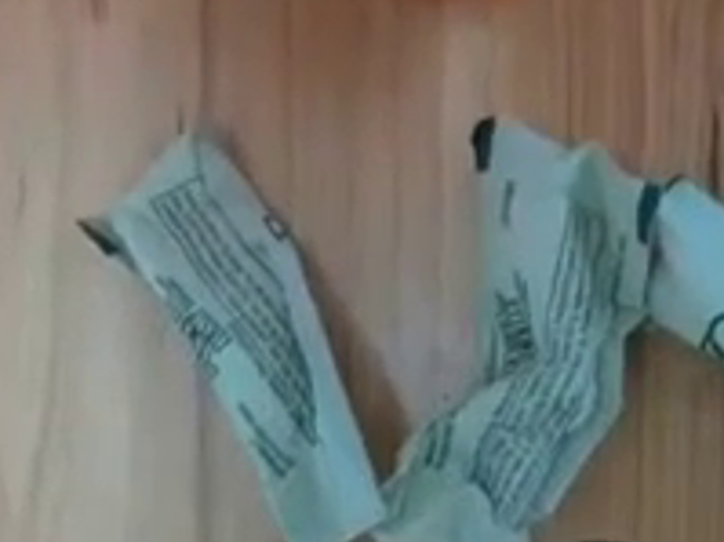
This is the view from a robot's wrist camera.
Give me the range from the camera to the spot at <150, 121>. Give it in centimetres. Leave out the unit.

16.7

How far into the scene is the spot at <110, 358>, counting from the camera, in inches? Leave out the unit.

6.5

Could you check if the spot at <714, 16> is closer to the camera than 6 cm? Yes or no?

no

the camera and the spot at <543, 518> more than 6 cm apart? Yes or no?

yes

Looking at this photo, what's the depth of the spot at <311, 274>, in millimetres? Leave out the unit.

158

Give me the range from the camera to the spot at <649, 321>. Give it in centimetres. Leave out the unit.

14.6

